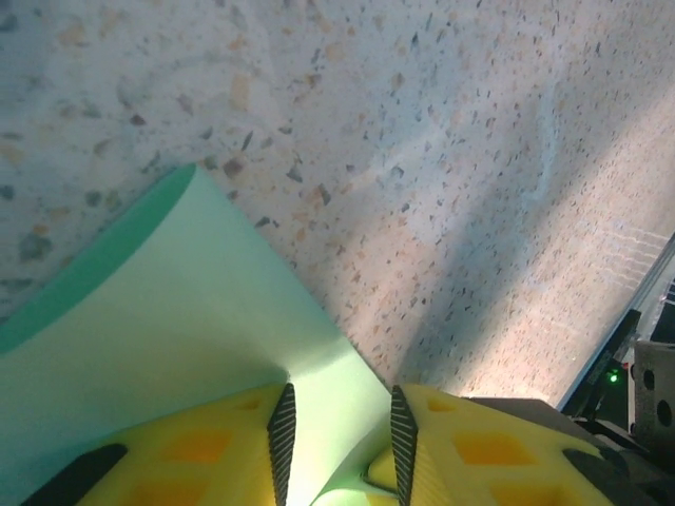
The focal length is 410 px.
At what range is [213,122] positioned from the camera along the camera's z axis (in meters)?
0.061

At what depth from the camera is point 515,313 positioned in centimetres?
18.6

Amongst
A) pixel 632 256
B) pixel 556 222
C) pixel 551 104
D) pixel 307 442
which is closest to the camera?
pixel 307 442

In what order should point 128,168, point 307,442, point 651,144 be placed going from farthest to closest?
1. point 651,144
2. point 307,442
3. point 128,168

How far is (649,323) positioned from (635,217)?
0.407 metres

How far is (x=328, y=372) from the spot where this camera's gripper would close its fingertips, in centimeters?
1.0

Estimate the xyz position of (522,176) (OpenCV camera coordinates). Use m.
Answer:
(0.064, -0.026, 0.141)

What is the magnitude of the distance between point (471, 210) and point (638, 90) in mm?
144

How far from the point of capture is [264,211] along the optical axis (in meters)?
0.073

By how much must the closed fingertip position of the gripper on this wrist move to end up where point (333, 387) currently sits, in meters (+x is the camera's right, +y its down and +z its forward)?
(-0.002, 0.001, 0.013)

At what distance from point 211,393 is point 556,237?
170 mm

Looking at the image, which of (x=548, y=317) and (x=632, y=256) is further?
(x=632, y=256)

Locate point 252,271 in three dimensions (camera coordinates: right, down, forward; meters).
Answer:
(-0.015, 0.003, 0.073)

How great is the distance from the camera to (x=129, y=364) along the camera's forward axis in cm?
6.3

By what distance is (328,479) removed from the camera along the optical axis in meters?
0.122

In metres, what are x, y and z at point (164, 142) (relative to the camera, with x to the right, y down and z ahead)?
(-0.024, -0.015, 0.058)

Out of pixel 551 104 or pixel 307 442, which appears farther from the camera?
pixel 551 104

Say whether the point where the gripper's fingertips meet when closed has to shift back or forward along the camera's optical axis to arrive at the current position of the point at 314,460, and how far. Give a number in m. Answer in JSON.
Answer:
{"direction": "forward", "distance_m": 0.020}

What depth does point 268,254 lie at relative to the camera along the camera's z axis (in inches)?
2.98

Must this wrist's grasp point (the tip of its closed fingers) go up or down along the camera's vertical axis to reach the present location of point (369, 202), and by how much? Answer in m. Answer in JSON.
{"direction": "up", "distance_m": 0.045}

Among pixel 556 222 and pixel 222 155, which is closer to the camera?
pixel 222 155

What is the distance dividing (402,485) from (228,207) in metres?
0.065

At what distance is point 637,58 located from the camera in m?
0.180

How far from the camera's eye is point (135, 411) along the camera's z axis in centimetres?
6.7

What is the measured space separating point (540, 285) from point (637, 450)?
0.092 meters

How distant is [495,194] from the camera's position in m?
0.132
